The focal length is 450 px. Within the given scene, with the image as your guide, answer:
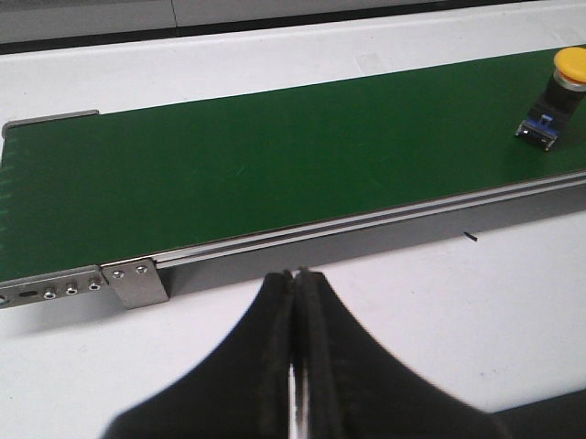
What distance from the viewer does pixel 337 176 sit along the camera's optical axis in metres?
0.36

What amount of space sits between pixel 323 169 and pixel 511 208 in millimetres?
199

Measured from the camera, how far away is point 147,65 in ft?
1.77

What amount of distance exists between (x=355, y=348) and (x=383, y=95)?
36.8 cm

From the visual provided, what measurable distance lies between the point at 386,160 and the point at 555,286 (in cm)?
18.0

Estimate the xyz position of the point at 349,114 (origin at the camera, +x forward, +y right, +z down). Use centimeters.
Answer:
(40.1, 5.0, -7.5)

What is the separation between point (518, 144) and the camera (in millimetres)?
383

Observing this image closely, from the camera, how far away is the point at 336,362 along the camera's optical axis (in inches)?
2.87

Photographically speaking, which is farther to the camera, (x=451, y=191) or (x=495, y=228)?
(x=495, y=228)

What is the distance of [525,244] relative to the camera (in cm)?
40.8

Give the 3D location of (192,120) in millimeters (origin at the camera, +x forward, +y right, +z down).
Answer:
(392, -88, -69)

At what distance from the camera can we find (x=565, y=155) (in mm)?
377

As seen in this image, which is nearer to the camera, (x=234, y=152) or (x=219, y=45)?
(x=234, y=152)

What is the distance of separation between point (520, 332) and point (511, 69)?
0.819ft

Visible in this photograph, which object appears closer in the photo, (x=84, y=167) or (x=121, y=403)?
(x=121, y=403)

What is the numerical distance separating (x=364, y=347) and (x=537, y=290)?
36.2 cm

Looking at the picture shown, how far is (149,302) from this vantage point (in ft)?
1.17

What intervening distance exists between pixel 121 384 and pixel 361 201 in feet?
0.72

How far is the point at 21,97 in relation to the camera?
19.62 inches

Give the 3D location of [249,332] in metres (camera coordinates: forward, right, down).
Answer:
(0.084, -0.008, 0.025)

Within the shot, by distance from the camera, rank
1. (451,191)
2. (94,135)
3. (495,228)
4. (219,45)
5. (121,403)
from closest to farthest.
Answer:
(121,403) → (451,191) → (94,135) → (495,228) → (219,45)

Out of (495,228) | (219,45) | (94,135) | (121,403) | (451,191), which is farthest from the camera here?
(219,45)

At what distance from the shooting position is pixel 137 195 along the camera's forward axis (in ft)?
1.12
